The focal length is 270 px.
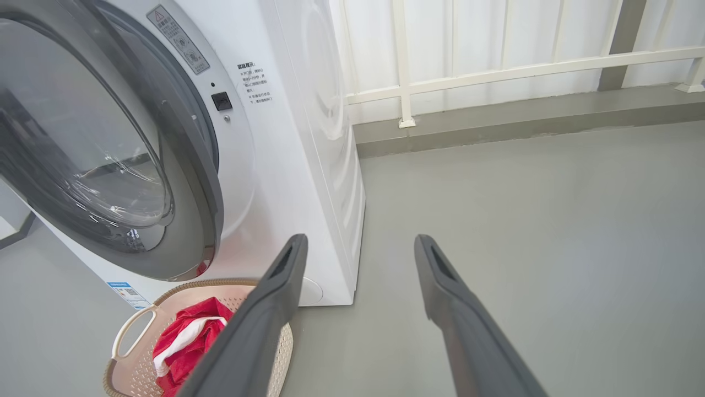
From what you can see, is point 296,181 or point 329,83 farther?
point 329,83

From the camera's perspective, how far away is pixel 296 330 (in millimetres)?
617

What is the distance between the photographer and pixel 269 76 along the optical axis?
1.079 ft

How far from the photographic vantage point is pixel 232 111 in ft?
1.238

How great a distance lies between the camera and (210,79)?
1.166 feet

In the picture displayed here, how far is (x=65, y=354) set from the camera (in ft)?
2.260

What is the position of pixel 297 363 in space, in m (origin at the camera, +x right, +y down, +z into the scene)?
(-0.114, 0.292, 0.552)

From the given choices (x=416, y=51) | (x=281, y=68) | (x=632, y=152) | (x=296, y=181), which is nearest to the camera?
(x=281, y=68)

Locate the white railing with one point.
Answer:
[496,75]

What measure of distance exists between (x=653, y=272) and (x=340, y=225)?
67.8 cm

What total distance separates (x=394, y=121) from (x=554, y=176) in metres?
0.764

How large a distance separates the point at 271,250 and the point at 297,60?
1.067 feet

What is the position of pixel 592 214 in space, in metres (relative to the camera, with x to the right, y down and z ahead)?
(0.659, -0.019, 0.720)

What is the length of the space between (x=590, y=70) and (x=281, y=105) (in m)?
1.498

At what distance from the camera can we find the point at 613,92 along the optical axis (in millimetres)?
1176

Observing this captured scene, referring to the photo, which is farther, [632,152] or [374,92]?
[374,92]

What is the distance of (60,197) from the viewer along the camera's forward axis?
469mm

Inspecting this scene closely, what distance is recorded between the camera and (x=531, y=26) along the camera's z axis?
104.0 cm
